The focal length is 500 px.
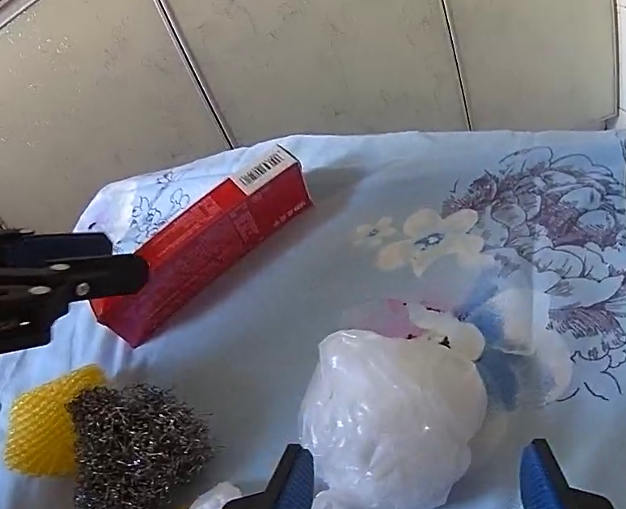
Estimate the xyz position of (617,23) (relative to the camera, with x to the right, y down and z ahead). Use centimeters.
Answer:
(56.3, -48.8, 77.8)

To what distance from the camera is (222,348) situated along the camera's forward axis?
242 millimetres

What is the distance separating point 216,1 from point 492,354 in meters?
0.63

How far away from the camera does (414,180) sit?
10.59 inches

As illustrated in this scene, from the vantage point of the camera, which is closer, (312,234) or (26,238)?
(26,238)

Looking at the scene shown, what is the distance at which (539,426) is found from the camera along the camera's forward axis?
0.15 metres

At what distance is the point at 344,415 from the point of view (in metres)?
0.14

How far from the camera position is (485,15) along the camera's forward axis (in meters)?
0.73

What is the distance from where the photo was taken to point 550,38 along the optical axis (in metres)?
0.78

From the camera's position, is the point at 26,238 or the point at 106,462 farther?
the point at 26,238

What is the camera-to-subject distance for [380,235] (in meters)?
0.25

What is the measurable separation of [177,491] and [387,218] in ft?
0.56

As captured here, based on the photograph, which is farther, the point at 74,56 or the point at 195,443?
the point at 74,56

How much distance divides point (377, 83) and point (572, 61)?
40.0 cm

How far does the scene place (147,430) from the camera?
183 mm

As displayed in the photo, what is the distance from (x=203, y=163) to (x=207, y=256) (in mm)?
131

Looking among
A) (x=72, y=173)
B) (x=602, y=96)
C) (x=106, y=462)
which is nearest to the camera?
(x=106, y=462)

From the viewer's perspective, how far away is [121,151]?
71.1 cm

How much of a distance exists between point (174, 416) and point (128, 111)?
604 mm

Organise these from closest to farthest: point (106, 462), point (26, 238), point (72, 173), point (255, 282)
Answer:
point (106, 462)
point (26, 238)
point (255, 282)
point (72, 173)

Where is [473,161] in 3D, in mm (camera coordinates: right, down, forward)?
(85, -52, 258)

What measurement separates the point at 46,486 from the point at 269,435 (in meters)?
0.14

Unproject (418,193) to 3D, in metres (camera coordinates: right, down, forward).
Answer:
(0.056, -0.033, 0.263)
